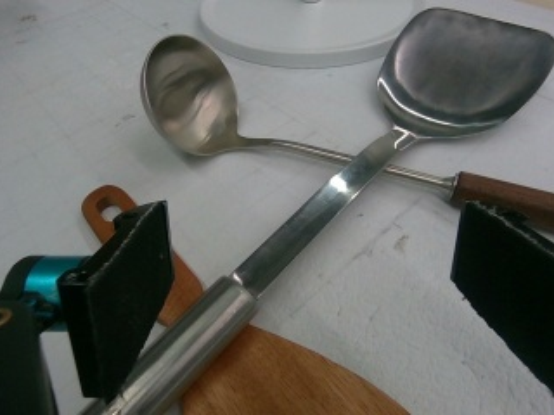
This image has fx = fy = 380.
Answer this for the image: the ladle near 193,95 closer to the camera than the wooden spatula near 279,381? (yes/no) No
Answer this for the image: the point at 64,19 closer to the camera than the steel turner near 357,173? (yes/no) No
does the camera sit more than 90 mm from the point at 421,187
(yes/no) Yes
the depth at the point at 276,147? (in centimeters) Somewhere near 22.4 cm.
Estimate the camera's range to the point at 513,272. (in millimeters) Depth: 80 mm.
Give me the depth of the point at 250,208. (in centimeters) 20.3 cm or so.
